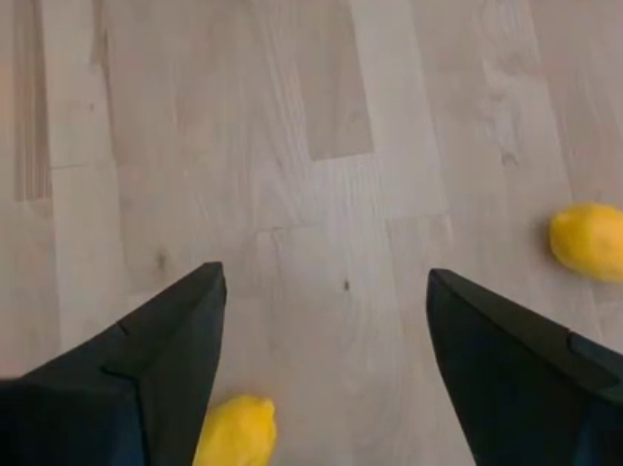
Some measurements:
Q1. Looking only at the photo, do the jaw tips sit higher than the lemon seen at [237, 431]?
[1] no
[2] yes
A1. 2

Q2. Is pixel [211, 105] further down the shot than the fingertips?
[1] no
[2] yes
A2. 1

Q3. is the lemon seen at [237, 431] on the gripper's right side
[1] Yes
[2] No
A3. 2

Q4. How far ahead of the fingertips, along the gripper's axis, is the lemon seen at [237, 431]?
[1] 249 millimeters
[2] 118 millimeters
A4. 2

